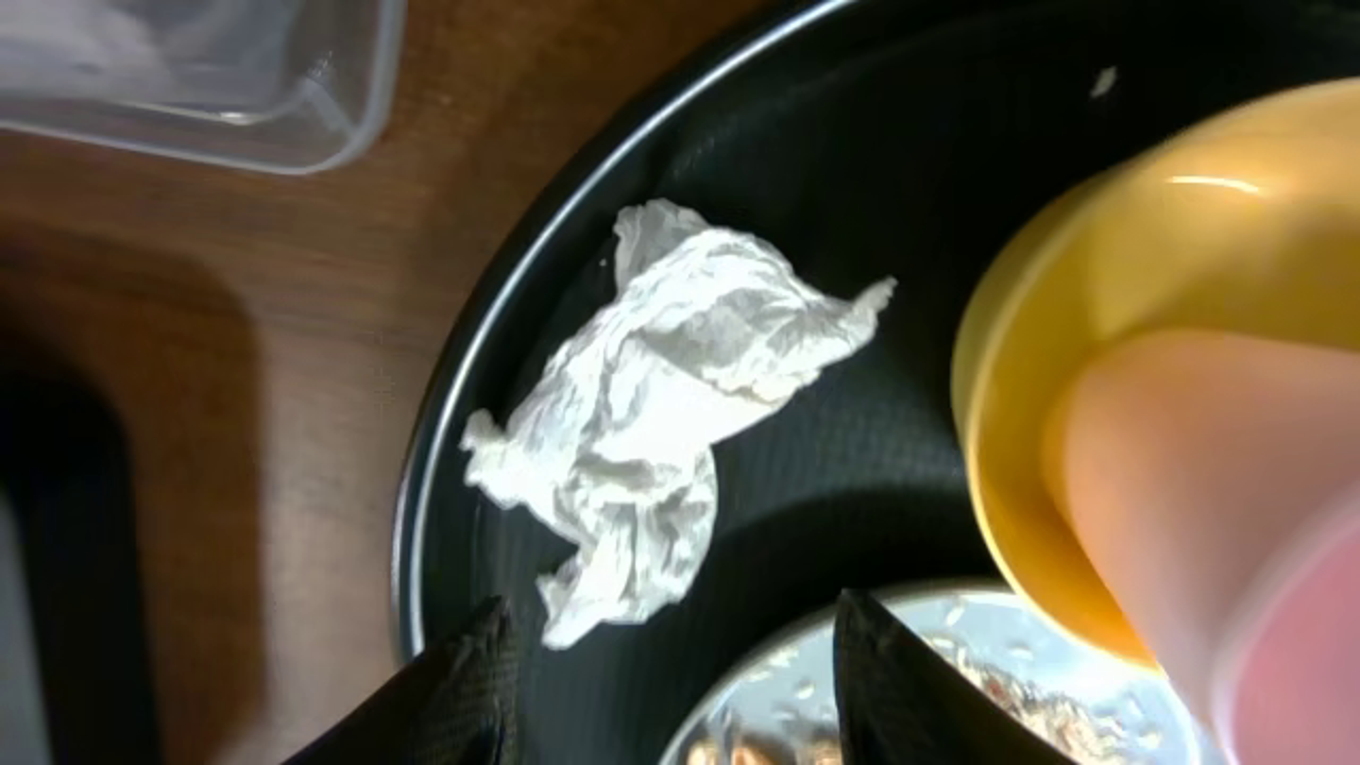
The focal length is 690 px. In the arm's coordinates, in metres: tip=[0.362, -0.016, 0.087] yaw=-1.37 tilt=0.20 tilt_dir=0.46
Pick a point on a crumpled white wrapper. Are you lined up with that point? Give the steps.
Crumpled white wrapper: at (670, 415)
Where the gripper would land: (694, 450)
Offset right in the picture ≈ -0.005 m
Offset up in the picture ≈ 0.009 m
Picture right, in the arm's axes = (cos(yaw), sin(yaw)) = (cos(-1.37), sin(-1.37)) = (0.199, -0.980)
Picture up, in the arm's axes = (-sin(yaw), cos(yaw)) = (0.980, 0.199)
Move = offset right · picture right + offset up · picture up = -0.005 · (0.199, -0.980) + 0.009 · (0.980, 0.199) = (0.008, 0.007) m
New position = tip + move = (0.362, -0.016) + (0.008, 0.007) = (0.370, -0.009) m
Distance to move = √(0.008² + 0.007²) = 0.011 m
Lined up (within 0.02 m)? 0.011 < 0.02, so yes
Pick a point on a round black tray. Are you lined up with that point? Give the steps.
Round black tray: at (893, 147)
Where the gripper would land: (694, 450)
Offset right in the picture ≈ 0.046 m
Offset up in the picture ≈ 0.069 m
Picture right, in the arm's axes = (cos(yaw), sin(yaw)) = (cos(-1.37), sin(-1.37)) = (0.199, -0.980)
Picture up, in the arm's axes = (-sin(yaw), cos(yaw)) = (0.980, 0.199)
Move = offset right · picture right + offset up · picture up = 0.046 · (0.199, -0.980) + 0.069 · (0.980, 0.199) = (0.077, -0.031) m
New position = tip + move = (0.362, -0.016) + (0.077, -0.031) = (0.439, -0.047) m
Distance to move = √(0.077² + (-0.031)²) = 0.083 m
Lined up (within 0.02 m)? 0.083 ≥ 0.02, so no
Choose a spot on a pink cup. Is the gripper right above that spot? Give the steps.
Pink cup: at (1212, 489)
Where the gripper would land: (694, 450)
Offset right in the picture ≈ 0.084 m
Offset up in the picture ≈ 0.013 m, after correcting for the viewing angle (in raw pixels, the point is below the landing spot)
Picture right, in the arm's axes = (cos(yaw), sin(yaw)) = (cos(-1.37), sin(-1.37)) = (0.199, -0.980)
Picture up, in the arm's axes = (-sin(yaw), cos(yaw)) = (0.980, 0.199)
Move = offset right · picture right + offset up · picture up = 0.084 · (0.199, -0.980) + 0.013 · (0.980, 0.199) = (0.029, -0.080) m
New position = tip + move = (0.362, -0.016) + (0.029, -0.080) = (0.391, -0.096) m
Distance to move = √(0.029² + (-0.080)²) = 0.085 m
Lined up (within 0.02 m)? 0.085 ≥ 0.02, so no
